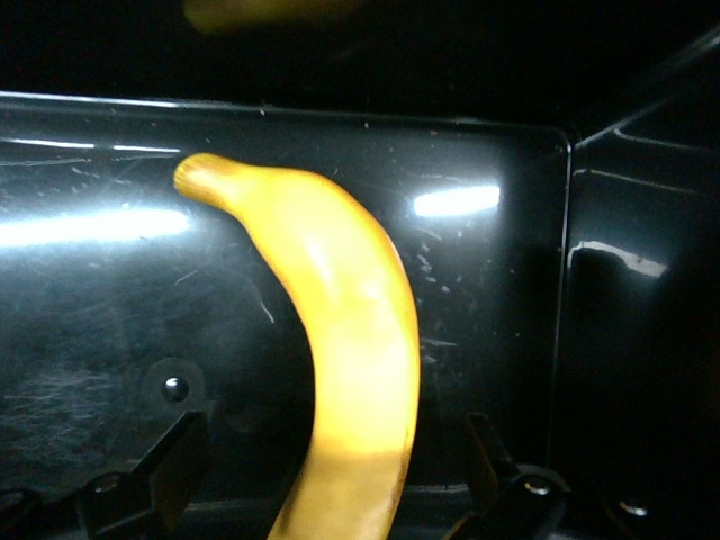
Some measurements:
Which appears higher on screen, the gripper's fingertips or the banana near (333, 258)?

the banana near (333, 258)

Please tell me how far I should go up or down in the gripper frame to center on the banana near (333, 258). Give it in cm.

7.0 cm up

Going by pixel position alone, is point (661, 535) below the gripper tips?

yes

